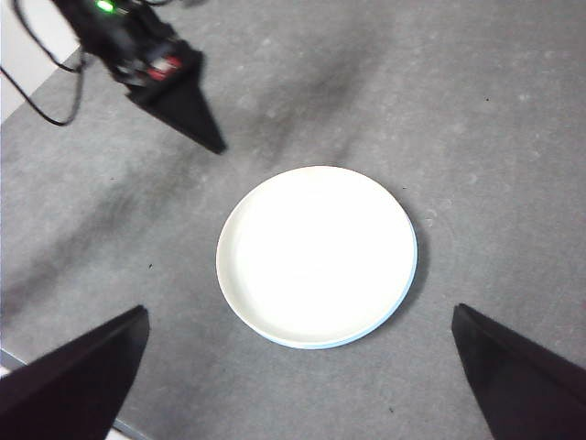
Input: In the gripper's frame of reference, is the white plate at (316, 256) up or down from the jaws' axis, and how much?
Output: Down 5 inches.
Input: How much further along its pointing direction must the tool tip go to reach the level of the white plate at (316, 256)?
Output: 12 inches.
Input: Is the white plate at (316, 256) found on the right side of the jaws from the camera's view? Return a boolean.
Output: True
